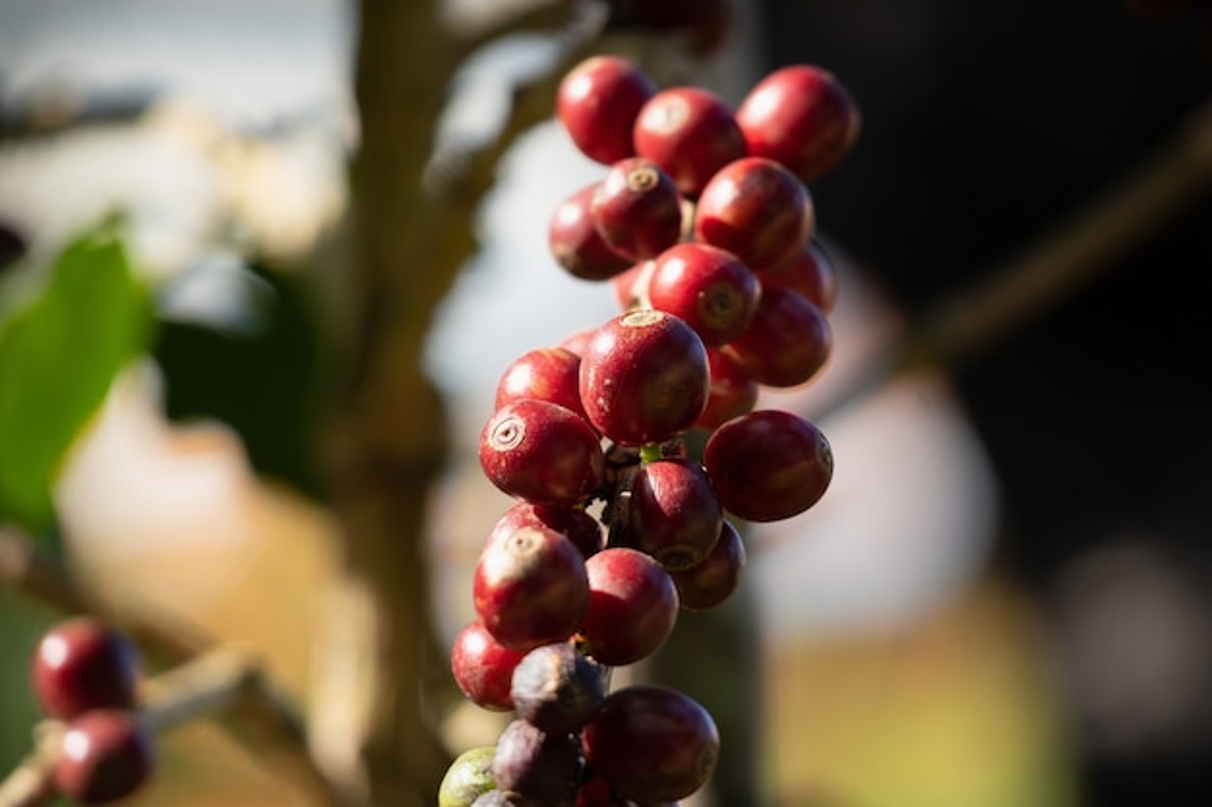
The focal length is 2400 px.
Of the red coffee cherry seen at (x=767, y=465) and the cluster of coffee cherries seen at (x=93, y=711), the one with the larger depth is the cluster of coffee cherries.
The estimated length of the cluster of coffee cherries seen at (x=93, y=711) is 0.027 m.
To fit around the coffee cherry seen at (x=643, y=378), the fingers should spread 0.013 m.
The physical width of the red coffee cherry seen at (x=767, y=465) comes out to 0.012 m.
